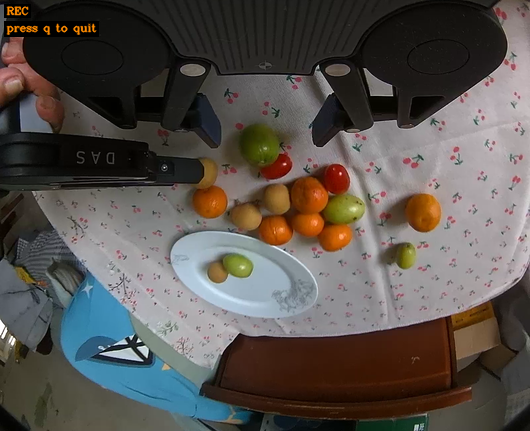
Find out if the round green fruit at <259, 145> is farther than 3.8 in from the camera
yes
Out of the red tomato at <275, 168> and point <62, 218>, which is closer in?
The red tomato at <275, 168> is the nearer one.
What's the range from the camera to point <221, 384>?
I'd say 15.9 in.
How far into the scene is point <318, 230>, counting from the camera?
Depth: 8.6 in.
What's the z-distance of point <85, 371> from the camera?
Close to 9.0 in.
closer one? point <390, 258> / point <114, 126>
It looks like point <114, 126> is nearer.
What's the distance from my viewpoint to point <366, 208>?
Roughly 8.6 in from the viewpoint.
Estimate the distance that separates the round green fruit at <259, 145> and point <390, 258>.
I get 8.0 in.
